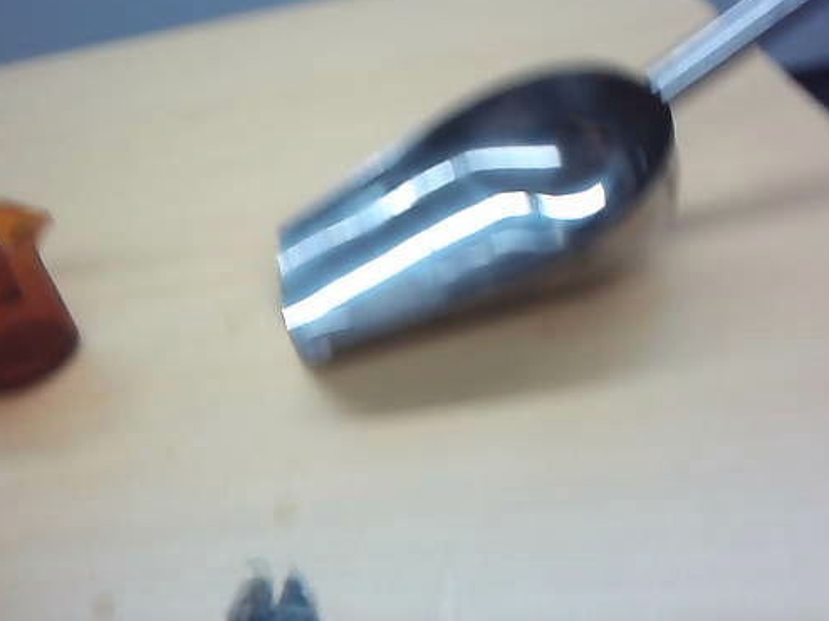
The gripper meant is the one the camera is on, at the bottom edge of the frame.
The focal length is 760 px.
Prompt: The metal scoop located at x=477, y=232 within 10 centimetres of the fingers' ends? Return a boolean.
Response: False

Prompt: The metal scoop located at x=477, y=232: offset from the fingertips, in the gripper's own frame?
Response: 5.6 centimetres right, then 5.8 centimetres down, then 21.7 centimetres forward

